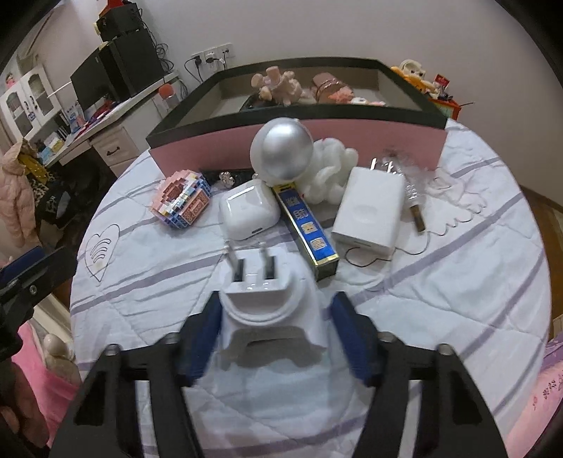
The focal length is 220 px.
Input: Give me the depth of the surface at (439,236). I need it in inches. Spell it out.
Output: five inches
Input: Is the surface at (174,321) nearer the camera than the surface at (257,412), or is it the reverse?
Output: the surface at (257,412)
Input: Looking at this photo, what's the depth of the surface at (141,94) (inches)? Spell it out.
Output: twenty-eight inches
